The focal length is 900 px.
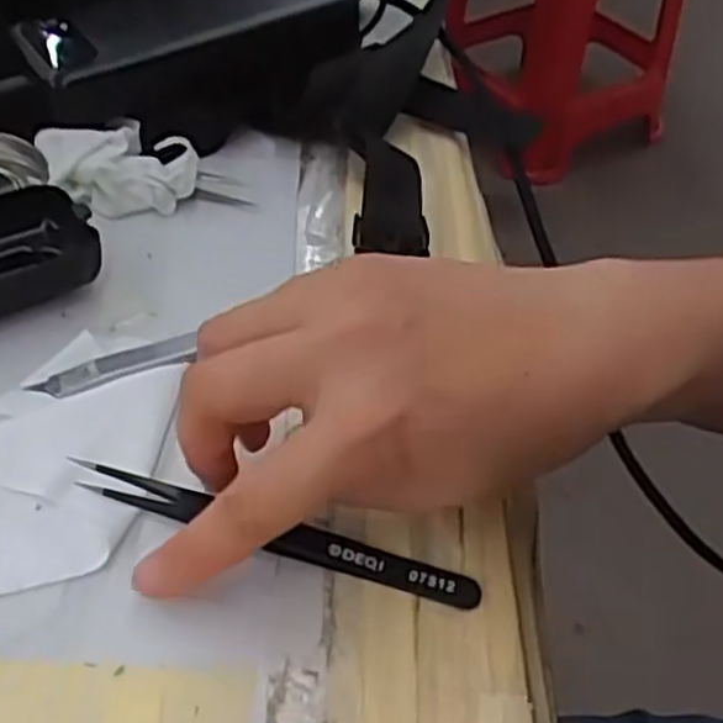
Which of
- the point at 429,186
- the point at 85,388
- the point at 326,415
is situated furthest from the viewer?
the point at 429,186

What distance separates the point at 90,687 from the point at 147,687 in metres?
0.02

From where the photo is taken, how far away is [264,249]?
0.38m

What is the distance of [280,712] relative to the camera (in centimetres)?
23.9

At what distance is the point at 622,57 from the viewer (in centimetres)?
219.1

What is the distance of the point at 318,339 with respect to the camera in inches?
9.49

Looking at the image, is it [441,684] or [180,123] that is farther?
[180,123]

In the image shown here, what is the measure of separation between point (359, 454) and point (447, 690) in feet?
0.24

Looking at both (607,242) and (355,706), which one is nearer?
(355,706)

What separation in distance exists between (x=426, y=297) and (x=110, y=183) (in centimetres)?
20.2

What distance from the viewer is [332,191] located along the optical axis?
0.42 metres

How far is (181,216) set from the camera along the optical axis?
1.308 ft

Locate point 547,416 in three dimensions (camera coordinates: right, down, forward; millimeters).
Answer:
(51, 16, 252)

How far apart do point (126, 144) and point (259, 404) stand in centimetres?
20.2

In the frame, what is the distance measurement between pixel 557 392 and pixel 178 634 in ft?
0.42

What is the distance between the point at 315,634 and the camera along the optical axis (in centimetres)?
25.7

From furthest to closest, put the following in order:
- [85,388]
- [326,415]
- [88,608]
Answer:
1. [85,388]
2. [88,608]
3. [326,415]

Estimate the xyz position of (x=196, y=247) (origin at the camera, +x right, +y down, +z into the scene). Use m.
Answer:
(-0.070, -0.047, 0.386)

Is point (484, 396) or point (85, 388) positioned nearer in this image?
point (484, 396)

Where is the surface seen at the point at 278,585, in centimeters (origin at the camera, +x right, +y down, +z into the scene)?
(-2.5, 6.8, 26.9)

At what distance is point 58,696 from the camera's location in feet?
0.78

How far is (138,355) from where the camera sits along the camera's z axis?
0.33 meters

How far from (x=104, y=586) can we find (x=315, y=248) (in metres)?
0.18
